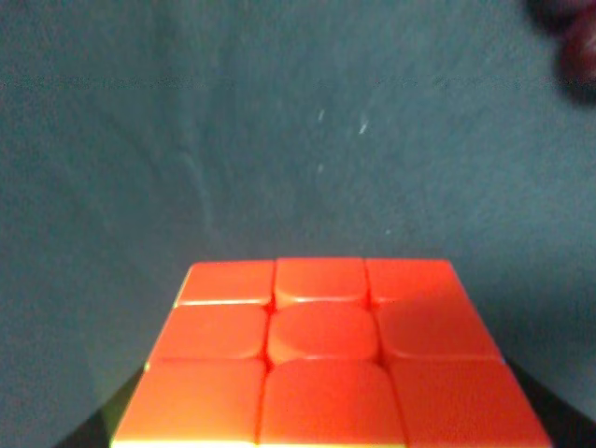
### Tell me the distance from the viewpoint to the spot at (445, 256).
Estimated at 16.0 cm.

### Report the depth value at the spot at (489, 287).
The spot at (489, 287) sits about 16.4 cm away.

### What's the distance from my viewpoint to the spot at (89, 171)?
The spot at (89, 171) sits about 15.3 cm away.

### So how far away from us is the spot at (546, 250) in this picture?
The depth is 15.9 cm.

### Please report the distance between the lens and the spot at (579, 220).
15.5 cm, roughly.

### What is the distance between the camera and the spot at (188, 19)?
About 13.7 cm from the camera.

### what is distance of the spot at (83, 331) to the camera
17.3 cm.

